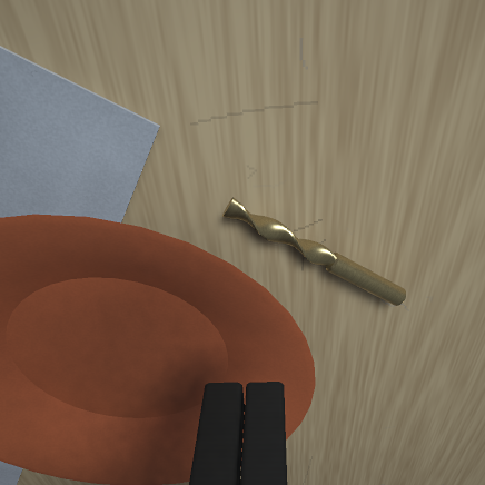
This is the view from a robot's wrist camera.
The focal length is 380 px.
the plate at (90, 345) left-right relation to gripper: left
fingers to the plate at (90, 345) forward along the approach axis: 40 mm
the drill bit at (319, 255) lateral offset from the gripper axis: right 22 mm
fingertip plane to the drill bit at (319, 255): 43 mm
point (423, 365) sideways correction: right 73 mm
